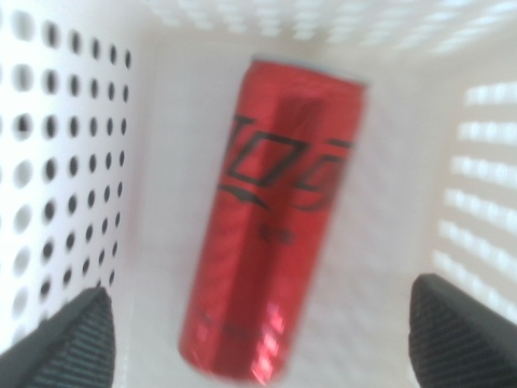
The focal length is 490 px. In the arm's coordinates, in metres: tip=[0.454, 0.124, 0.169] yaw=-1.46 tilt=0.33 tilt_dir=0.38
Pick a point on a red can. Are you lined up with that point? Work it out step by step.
Red can: at (270, 243)
Spot straight below the gripper: (284, 246)
Offset right in the picture ≈ -0.005 m
Offset up in the picture ≈ 0.002 m
Picture right, in the arm's axes = (cos(yaw), sin(yaw)) = (cos(-1.46), sin(-1.46)) = (0.111, -0.994)
Picture up, in the arm's axes = (-sin(yaw), cos(yaw)) = (0.994, 0.111)
Move = offset right · picture right + offset up · picture up = -0.005 · (0.111, -0.994) + 0.002 · (0.994, 0.111) = (0.001, 0.005) m
Target = tip + move = (0.454, 0.124) + (0.001, 0.005) = (0.455, 0.129) m
Distance to move = √(0.001² + 0.005²) = 0.005 m
Lined up (within 0.02 m)? 0.005 < 0.02, so yes
